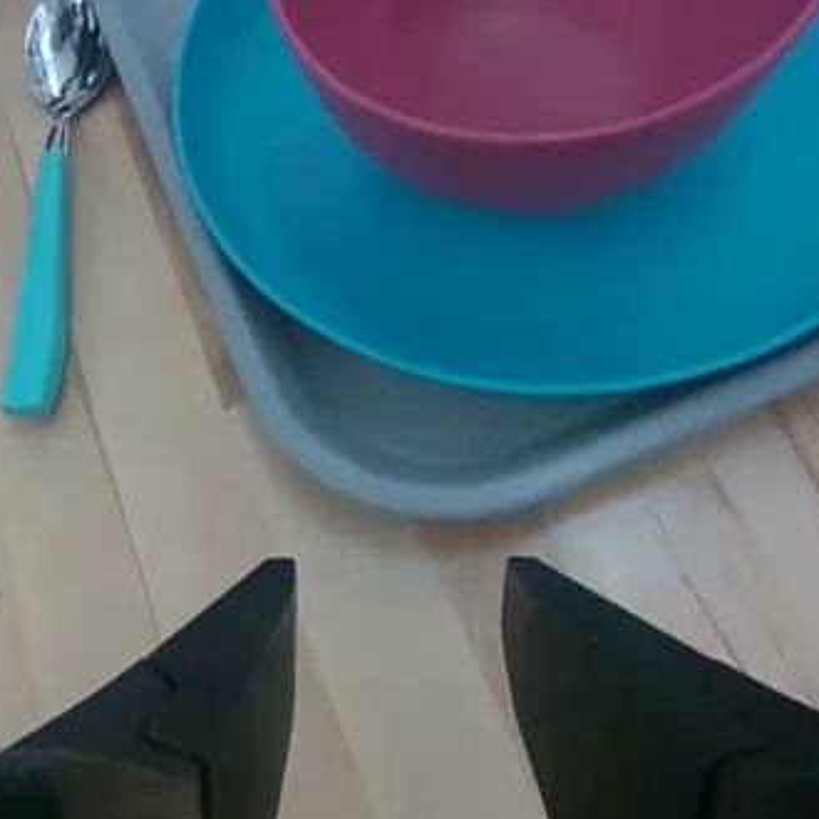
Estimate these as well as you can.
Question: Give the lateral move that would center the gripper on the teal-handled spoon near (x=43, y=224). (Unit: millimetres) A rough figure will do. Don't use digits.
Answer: one hundred seventeen millimetres left

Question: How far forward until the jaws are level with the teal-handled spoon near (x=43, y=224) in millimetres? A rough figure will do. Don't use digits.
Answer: two hundred eighteen millimetres

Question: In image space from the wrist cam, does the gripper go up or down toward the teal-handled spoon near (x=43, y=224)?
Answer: up

